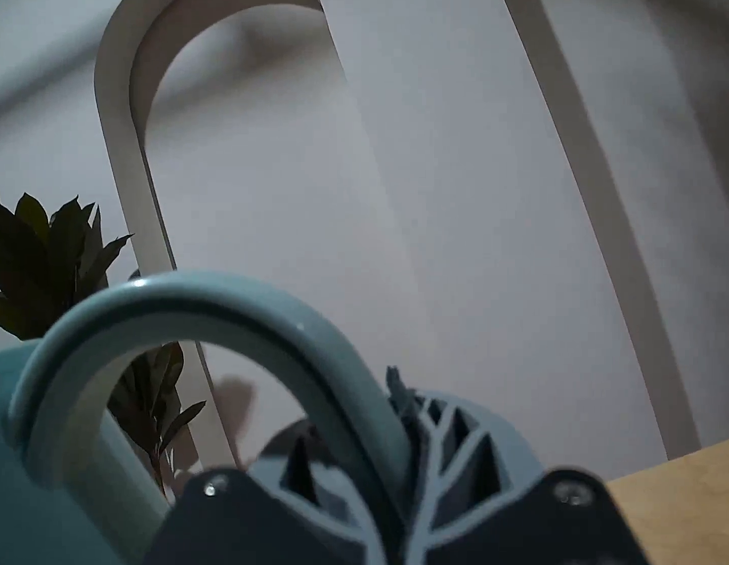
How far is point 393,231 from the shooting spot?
5.078 ft

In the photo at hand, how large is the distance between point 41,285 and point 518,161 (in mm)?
1347

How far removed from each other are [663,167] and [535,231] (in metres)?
0.51

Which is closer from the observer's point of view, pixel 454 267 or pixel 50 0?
pixel 454 267

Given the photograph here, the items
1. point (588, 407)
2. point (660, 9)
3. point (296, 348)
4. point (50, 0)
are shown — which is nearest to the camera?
point (296, 348)

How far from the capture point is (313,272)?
161.2 centimetres

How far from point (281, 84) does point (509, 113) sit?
30.87 inches

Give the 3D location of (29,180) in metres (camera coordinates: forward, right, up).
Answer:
(1.604, -1.157, 0.338)

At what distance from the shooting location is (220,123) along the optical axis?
65.54 inches

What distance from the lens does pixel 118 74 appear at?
5.438 ft

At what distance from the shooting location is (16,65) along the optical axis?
5.311ft

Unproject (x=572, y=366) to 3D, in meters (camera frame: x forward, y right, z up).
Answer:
(1.270, 0.547, -0.227)

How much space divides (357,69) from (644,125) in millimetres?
890

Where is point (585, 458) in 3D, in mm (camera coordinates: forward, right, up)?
(1268, 585, -477)

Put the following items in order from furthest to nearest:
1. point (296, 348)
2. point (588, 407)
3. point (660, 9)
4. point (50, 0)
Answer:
point (50, 0) → point (660, 9) → point (588, 407) → point (296, 348)

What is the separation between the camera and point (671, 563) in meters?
0.26

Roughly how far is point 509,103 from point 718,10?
2.713 ft

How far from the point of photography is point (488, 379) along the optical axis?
4.307 ft

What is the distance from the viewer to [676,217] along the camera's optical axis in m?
1.38

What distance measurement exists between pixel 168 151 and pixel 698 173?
5.746 ft

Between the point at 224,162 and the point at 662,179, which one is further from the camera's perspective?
the point at 224,162

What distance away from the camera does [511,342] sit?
129.8 centimetres

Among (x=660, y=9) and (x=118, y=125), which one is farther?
(x=118, y=125)
